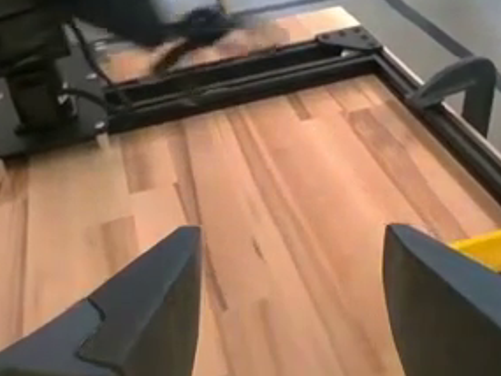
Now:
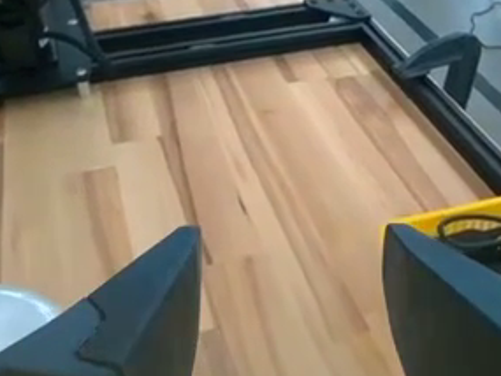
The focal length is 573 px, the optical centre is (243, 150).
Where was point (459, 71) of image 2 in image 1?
[475, 96]
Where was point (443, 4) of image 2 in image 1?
[476, 20]
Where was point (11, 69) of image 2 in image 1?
[33, 126]
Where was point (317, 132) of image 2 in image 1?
[331, 169]
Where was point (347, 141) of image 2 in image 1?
[361, 176]
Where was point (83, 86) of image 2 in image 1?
[102, 138]
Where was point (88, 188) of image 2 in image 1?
[107, 239]
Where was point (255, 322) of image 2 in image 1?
[270, 368]
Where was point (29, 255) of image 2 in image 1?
[50, 309]
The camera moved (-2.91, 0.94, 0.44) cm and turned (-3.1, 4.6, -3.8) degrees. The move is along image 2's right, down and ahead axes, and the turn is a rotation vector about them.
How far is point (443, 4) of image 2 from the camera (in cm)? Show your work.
In image 1: (476, 20)
Lens distortion: small
With the camera's turn undone = (476, 20) rotated by (3.1, -4.6, 3.8) degrees = (435, 5)
Disparity in x = 435 - 443 = -8 px, too small to triangulate
Depth by eye ≈ 256.5 cm
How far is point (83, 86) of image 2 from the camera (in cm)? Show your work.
In image 1: (102, 138)
Lens distortion: small
With the camera's turn undone = (102, 138) rotated by (3.1, -4.6, 3.8) degrees = (54, 95)
Disparity in x = 54 - 83 = -29 px
Pixels from centre = 54 - 243 = -189 px
Depth = (focal length × move right - pixels from centre × move ahead) / disparity = (573 × (-2.91) - (-189) × 0.44) / (-29) = (-1667.43 - (-83.16)) / (-29) = -1584.27 / (-29) = 54.6 cm
